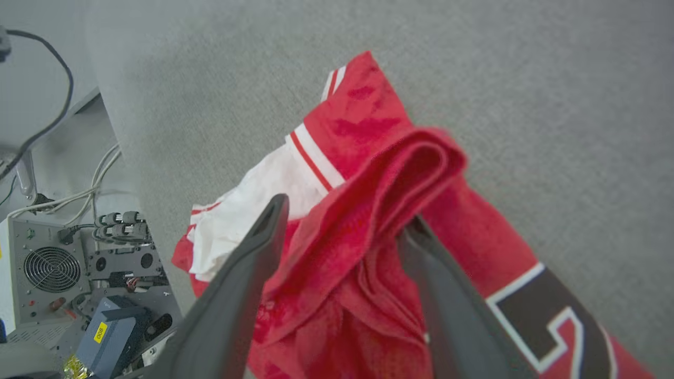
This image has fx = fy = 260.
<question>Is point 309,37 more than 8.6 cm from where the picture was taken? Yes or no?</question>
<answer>Yes</answer>
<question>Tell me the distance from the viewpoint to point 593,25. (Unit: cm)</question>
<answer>16.4 cm from the camera.</answer>
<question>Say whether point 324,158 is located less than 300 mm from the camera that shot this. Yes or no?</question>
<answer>Yes</answer>
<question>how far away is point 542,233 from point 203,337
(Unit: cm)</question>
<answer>Close to 15.6 cm.</answer>
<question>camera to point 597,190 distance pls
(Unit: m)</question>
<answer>I'd say 0.131 m.</answer>
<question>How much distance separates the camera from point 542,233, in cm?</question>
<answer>Roughly 13.1 cm from the viewpoint.</answer>
